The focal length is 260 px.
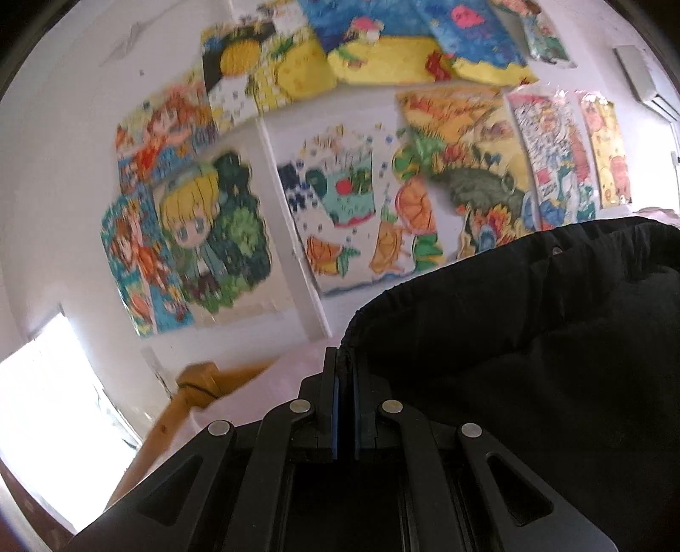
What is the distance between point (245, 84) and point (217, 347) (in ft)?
1.848

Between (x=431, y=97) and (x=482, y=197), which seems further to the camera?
(x=482, y=197)

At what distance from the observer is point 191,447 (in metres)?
0.053

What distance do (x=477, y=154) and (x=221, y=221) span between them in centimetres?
52.7

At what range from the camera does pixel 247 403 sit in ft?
1.146

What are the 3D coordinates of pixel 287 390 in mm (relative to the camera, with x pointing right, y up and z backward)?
(-80, -155, -357)

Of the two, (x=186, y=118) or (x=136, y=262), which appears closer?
(x=186, y=118)

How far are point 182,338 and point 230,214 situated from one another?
1.071ft

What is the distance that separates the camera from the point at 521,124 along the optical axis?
0.395 m

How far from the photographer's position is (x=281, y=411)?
7.3cm

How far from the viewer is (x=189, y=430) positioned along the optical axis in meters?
0.318

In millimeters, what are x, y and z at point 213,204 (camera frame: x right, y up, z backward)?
(-250, 157, -446)

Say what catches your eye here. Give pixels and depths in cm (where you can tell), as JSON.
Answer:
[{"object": "bright window", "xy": [47, 382]}, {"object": "large black padded garment", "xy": [531, 340]}, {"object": "wooden bed frame post", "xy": [200, 382], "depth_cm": 48.5}]

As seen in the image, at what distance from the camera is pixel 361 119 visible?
1.338 feet

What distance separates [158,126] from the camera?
383 millimetres

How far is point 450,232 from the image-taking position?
1.567 ft

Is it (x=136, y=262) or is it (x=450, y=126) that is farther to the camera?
(x=136, y=262)

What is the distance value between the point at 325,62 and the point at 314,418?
53.2 centimetres
